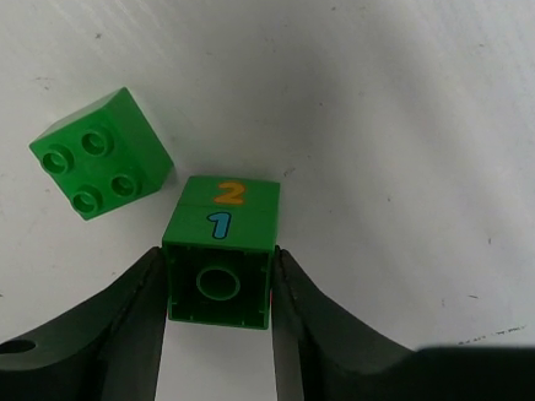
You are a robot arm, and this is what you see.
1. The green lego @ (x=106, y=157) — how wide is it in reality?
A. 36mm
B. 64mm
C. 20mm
A.
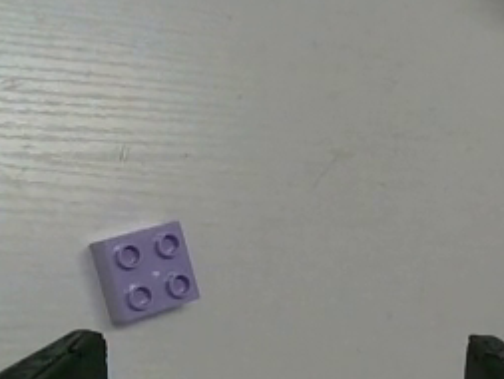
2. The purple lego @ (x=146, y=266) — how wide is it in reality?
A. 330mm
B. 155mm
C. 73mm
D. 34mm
D.
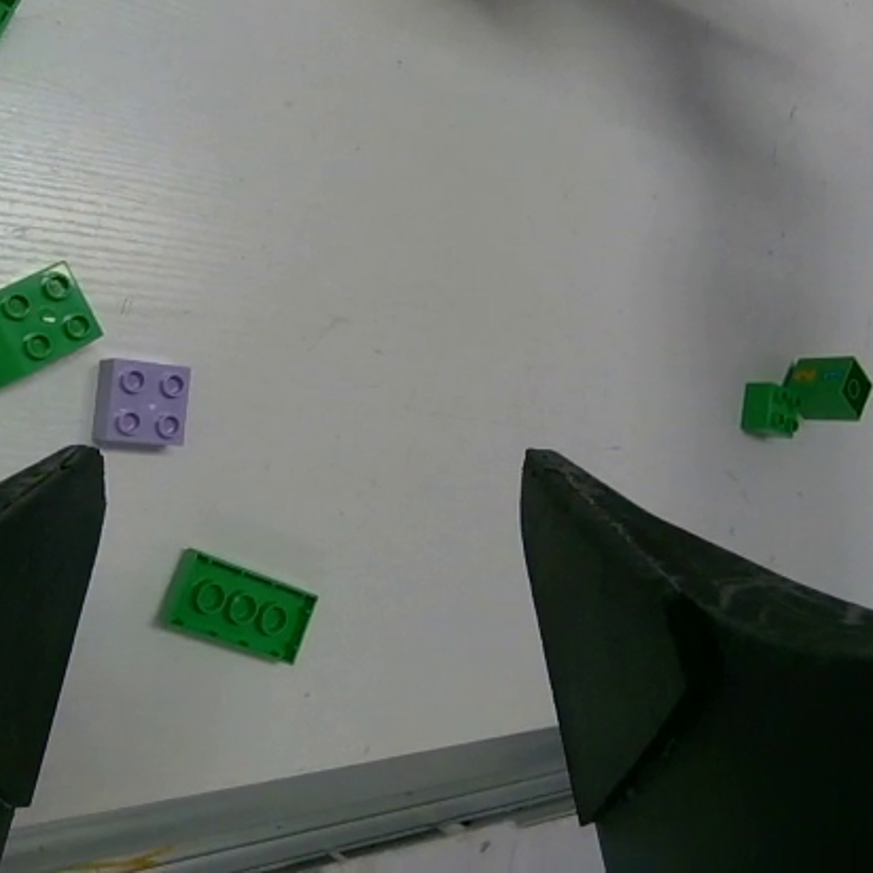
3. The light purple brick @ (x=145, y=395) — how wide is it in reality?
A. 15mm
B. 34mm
B.
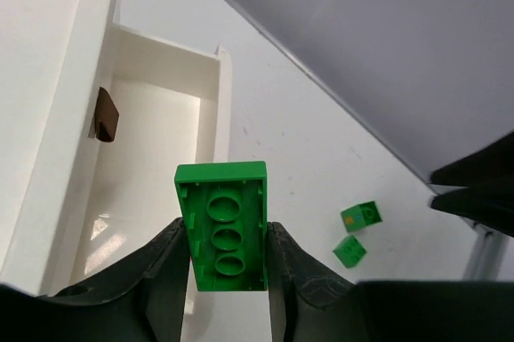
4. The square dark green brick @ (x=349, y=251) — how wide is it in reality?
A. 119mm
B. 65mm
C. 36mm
C.
